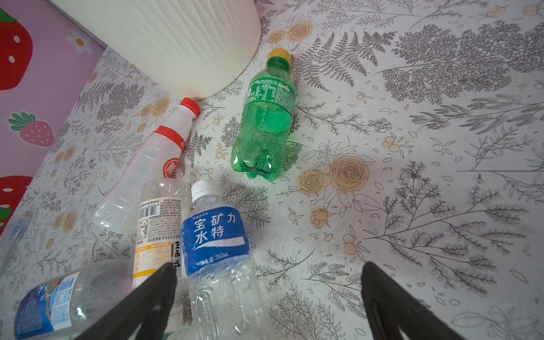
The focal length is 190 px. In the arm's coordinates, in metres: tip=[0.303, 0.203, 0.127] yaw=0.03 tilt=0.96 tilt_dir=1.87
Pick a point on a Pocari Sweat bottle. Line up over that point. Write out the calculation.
Pocari Sweat bottle: at (225, 305)
Spot straight below the gripper: (307, 267)
Offset right in the image ~ -0.060 m
Offset up in the image ~ -0.024 m
Image right, in the arm's axes = (cos(yaw), sin(yaw)) = (cos(0.03), sin(0.03)) = (1.000, 0.030)
Image up, in the arm's axes = (-sin(yaw), cos(yaw)) = (-0.030, 1.000)
Move = offset right * image right + offset up * image up = -0.060 * (1.000, 0.030) + (-0.024) * (-0.030, 1.000) = (-0.059, -0.026) m
Target = tip + move = (0.303, 0.203) + (-0.059, -0.026) = (0.244, 0.177) m
Length of the move = sqrt((-0.059)**2 + (-0.026)**2) = 0.064 m
Lined up before moving (within 0.02 m)? 0.064 >= 0.02, so no
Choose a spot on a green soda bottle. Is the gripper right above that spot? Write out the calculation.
Green soda bottle: at (259, 149)
Spot straight below the gripper: (307, 267)
Offset right in the image ~ -0.032 m
Offset up in the image ~ 0.106 m
Image right, in the arm's axes = (cos(yaw), sin(yaw)) = (cos(0.03), sin(0.03)) = (1.000, 0.030)
Image up, in the arm's axes = (-sin(yaw), cos(yaw)) = (-0.030, 1.000)
Move = offset right * image right + offset up * image up = -0.032 * (1.000, 0.030) + 0.106 * (-0.030, 1.000) = (-0.035, 0.105) m
Target = tip + move = (0.303, 0.203) + (-0.035, 0.105) = (0.268, 0.308) m
Length of the move = sqrt((-0.035)**2 + 0.105**2) = 0.111 m
Lined up (within 0.02 m)? 0.111 >= 0.02, so no
